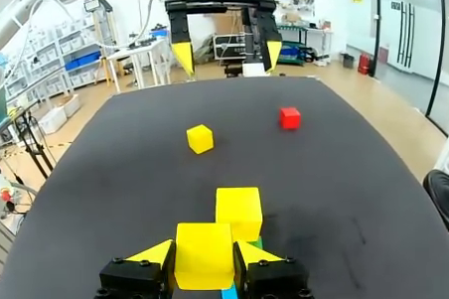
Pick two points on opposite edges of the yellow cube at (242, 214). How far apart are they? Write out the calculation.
True span ≈ 3.0 cm
Endpoints: (216, 214), (261, 214)
Span in the image = 261 - 216 = 45 px
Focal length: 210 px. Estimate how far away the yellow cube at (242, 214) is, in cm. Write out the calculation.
Depth = focal length × true span / span in the image = 210 × 3.0 / 45 = 14.0 cm
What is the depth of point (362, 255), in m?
0.169
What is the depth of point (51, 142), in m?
2.121
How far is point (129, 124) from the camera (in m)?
0.433
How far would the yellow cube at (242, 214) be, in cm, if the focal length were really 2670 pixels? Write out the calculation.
Depth = focal length × true span / span in the image = 2670 × 3.0 / 45 = 178.0 cm
